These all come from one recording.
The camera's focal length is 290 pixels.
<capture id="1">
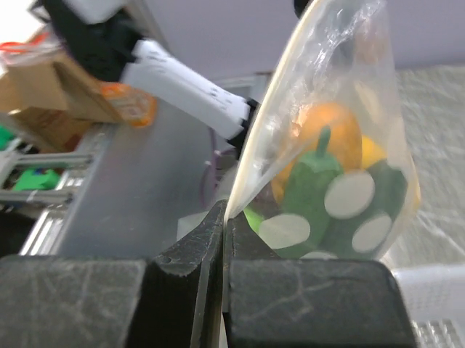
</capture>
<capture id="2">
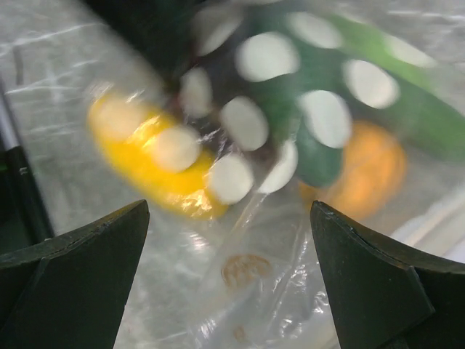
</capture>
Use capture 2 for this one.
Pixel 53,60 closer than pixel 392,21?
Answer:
No
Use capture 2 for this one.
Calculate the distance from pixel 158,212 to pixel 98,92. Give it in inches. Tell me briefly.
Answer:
I'd say 5.4 in.
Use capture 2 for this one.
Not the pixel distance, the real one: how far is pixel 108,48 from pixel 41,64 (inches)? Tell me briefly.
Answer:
Looks like 3.0 in.
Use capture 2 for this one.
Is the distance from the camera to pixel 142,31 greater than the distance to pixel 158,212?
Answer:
No
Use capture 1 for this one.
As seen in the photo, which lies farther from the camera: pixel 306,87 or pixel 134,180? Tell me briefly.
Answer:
Pixel 134,180, it's more distant.
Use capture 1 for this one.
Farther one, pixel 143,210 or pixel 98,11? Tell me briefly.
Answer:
It's pixel 143,210.
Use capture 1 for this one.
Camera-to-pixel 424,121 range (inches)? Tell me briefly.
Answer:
22.1 in.
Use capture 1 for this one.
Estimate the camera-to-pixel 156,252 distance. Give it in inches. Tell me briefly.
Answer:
It's 22.1 in away.
